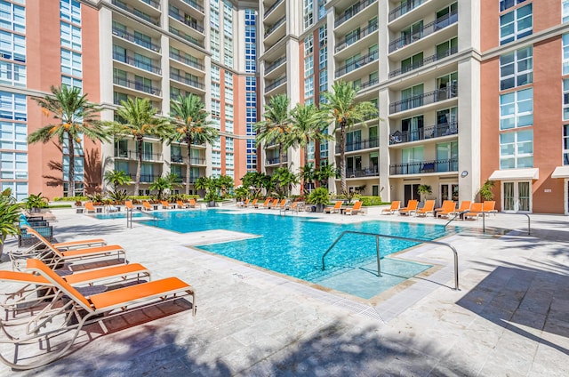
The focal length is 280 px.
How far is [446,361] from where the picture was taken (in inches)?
117

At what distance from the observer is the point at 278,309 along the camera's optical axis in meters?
4.31

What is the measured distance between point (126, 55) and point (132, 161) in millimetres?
13756

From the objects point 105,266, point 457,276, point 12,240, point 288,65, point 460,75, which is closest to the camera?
point 457,276

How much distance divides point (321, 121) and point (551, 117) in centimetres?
1743

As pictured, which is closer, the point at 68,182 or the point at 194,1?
the point at 68,182

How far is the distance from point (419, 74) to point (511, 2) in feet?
25.7

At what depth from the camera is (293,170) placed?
40125 millimetres

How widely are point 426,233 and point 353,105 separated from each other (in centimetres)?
2045

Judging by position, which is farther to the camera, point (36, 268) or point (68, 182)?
point (68, 182)

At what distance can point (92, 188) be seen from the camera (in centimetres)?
3312

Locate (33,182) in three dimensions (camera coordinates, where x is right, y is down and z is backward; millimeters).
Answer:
(-25879, -595, -29109)

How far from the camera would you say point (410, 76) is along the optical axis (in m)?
26.9

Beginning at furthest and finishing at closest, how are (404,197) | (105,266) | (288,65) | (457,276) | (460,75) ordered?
(288,65) > (404,197) > (460,75) > (105,266) > (457,276)

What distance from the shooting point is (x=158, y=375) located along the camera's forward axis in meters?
2.77

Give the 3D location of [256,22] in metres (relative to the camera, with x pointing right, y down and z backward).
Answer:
(-5.28, -31.25, -53.25)

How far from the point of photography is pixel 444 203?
63.2 ft

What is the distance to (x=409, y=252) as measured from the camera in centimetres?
824

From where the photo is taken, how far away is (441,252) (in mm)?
8234

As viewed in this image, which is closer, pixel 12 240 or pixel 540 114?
pixel 12 240

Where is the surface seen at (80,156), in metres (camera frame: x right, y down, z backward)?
(-23.45, -3.73, -32.47)

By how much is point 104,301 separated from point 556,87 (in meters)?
28.7

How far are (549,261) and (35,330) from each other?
33.2 ft
